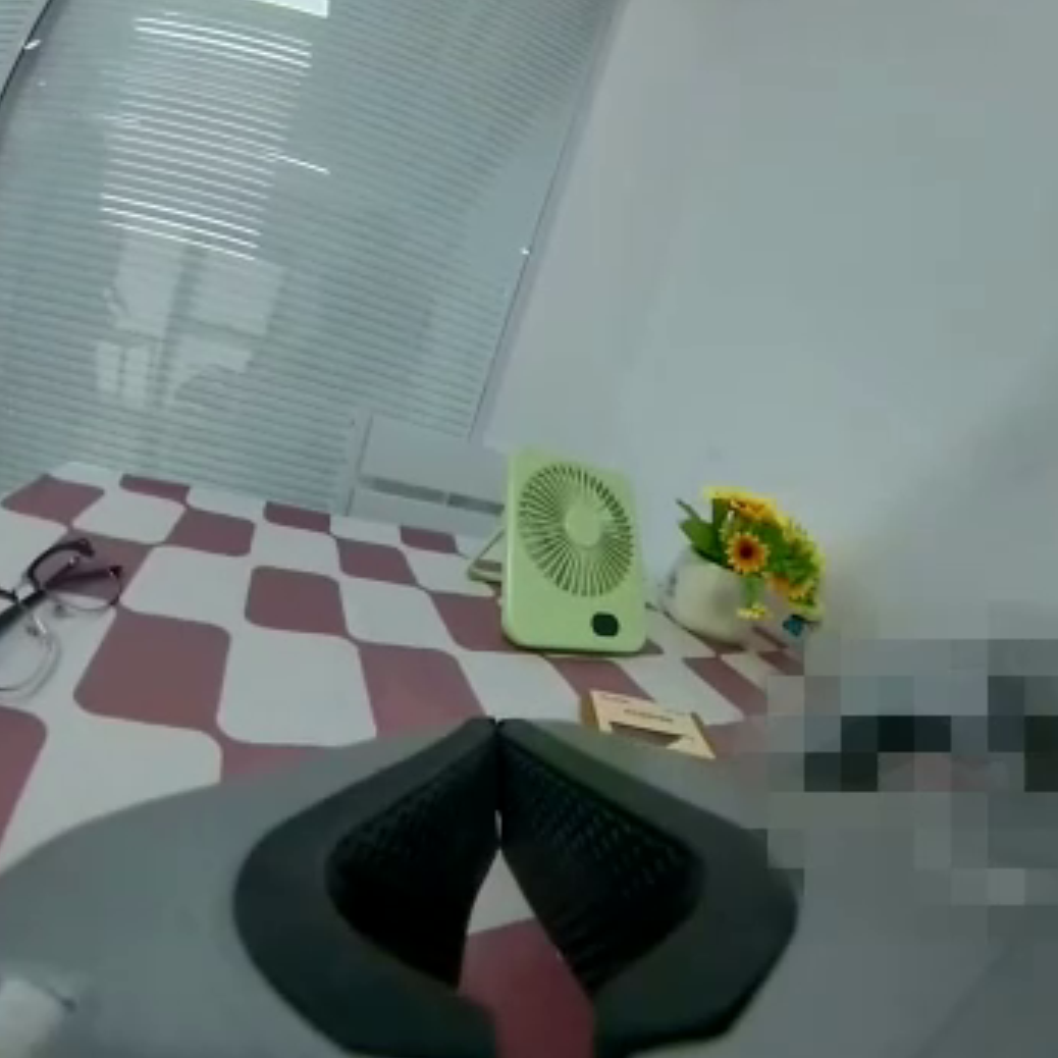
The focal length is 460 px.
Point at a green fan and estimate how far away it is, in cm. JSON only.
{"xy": [570, 545], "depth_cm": 35.5}
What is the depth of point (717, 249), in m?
0.74
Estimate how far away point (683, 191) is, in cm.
84.5
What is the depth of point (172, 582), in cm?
25.1
